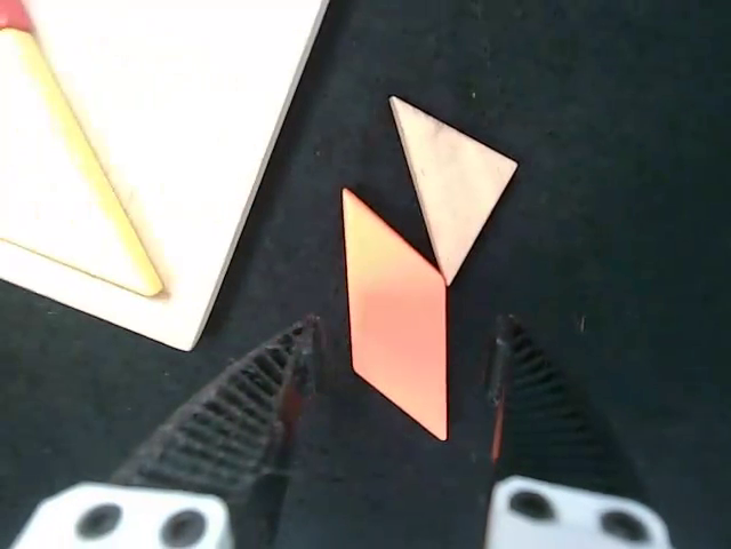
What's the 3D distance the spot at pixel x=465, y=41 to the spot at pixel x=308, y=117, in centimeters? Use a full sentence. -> The estimated distance from the spot at pixel x=308, y=117 to the spot at pixel x=465, y=41 is 4.2 cm.
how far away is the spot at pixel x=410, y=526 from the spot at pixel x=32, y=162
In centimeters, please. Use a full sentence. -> The 3D distance between the spot at pixel x=32, y=162 and the spot at pixel x=410, y=526 comes to 15.0 cm.
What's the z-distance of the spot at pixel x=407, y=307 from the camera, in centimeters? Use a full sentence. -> In camera coordinates, the spot at pixel x=407, y=307 has a depth of 13.6 cm.
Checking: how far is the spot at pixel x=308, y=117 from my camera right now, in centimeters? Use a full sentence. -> The estimated depth of the spot at pixel x=308, y=117 from the camera is 13.0 cm.
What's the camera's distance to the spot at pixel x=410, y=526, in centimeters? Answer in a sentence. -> The camera's distance to the spot at pixel x=410, y=526 comes out to 16.4 cm.
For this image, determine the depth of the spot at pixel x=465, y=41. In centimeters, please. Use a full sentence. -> The spot at pixel x=465, y=41 lies at roughly 12.6 cm from the camera.
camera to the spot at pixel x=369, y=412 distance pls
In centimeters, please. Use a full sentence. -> Seen from the camera, the spot at pixel x=369, y=412 lies at a depth of 15.2 cm.
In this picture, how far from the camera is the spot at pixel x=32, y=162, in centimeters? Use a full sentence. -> The camera depth at the spot at pixel x=32, y=162 is 13.1 cm.
